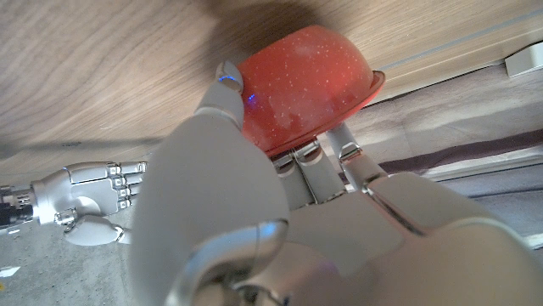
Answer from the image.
Comparing point x=182, y=82 with point x=57, y=155, the object at greater depth is point x=57, y=155.
From the look of it, point x=327, y=18 is 165 millimetres from the camera.
Between point x=372, y=23 and point x=184, y=103, the one closer to the camera is point x=372, y=23.
A string stretched from point x=184, y=103 to point x=327, y=18 would measure 195 millimetres.
Point x=146, y=121 is at a depth of 287 millimetres.
From the look of it, point x=106, y=54 is 144 millimetres from the camera.
